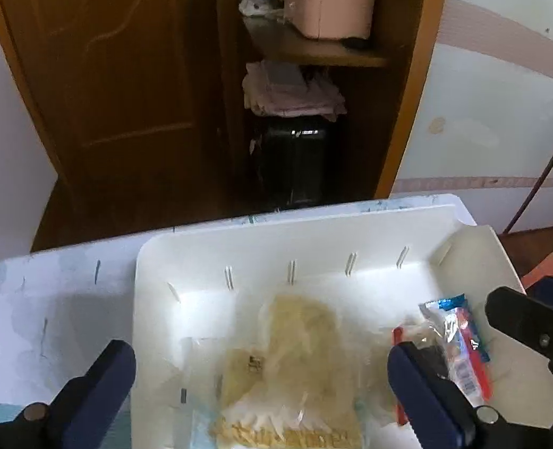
Q: Answer this for the image: the spot at pixel (123,81) closer to the camera than the spot at pixel (223,174)?
A: Yes
Q: Need depth of the spot at pixel (223,121) from the camera. Report lengths in cm. Tell me briefly.
A: The spot at pixel (223,121) sits about 131.8cm away.
Q: Work out whether the spot at pixel (439,13) or the spot at pixel (41,120) is the more distant one. Tell me briefly.
A: It would be the spot at pixel (41,120).
Q: I need to know which is nearer the camera, the spot at pixel (283,304) or the spot at pixel (252,70). Tell me briefly.
A: The spot at pixel (283,304).
